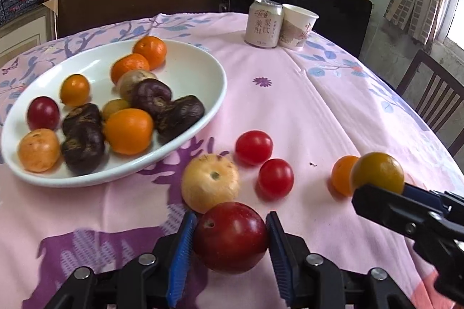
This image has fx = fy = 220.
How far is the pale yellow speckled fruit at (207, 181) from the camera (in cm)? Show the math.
Physical size ≈ 4.0 cm
Edge pixels: (181, 192), (237, 169)
Apparent size = sqrt((237 - 181)^2 + (192 - 169)^2) = 61 px
Distance = focal length * physical size / apparent size = 220 * 4.0 / 61 = 14.4 cm
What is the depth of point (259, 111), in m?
0.238
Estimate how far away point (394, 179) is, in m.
0.098
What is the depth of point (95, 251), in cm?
12.3
